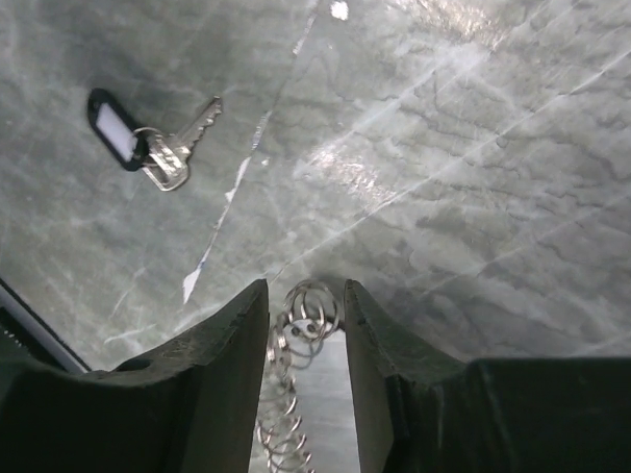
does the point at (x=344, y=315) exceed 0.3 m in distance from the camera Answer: No
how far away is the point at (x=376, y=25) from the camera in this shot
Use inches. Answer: 5.3
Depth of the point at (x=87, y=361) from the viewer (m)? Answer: 0.267
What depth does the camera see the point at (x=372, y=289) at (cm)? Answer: 16.1
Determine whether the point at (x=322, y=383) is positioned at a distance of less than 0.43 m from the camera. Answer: Yes
